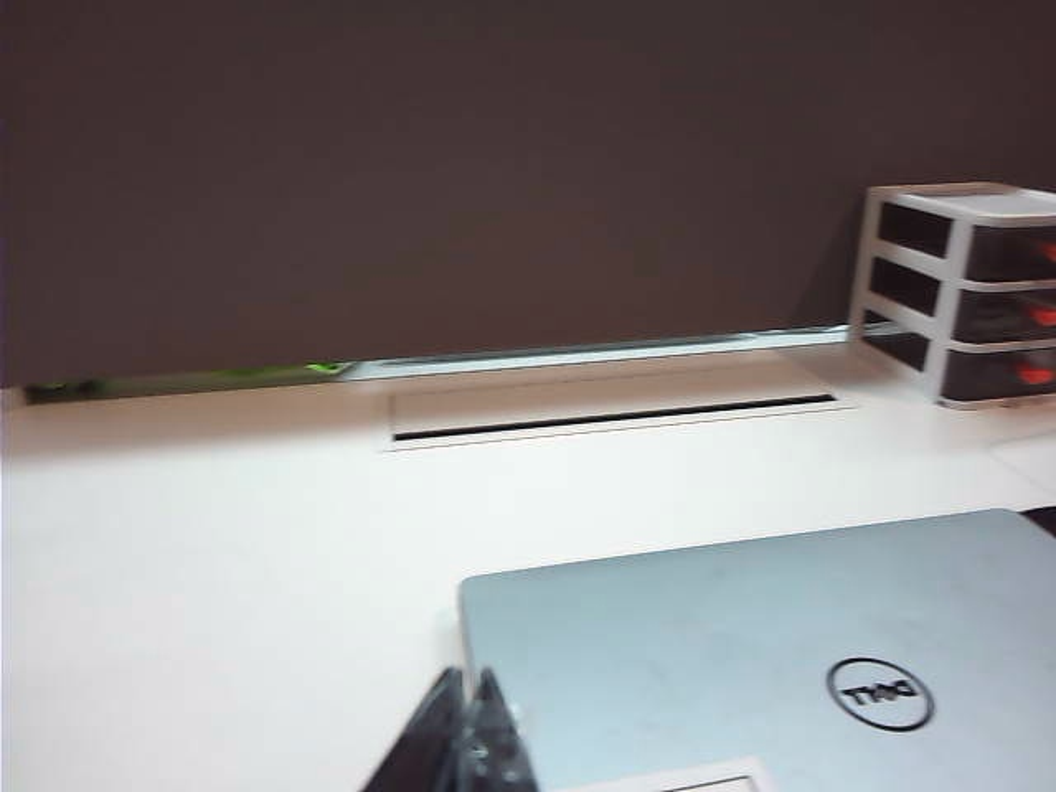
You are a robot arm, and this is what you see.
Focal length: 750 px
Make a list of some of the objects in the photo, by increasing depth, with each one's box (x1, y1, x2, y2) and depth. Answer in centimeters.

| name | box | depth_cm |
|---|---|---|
| silver dell laptop | [460, 510, 1056, 792] | 32.5 |
| white plastic drawer unit | [850, 183, 1056, 408] | 59.2 |

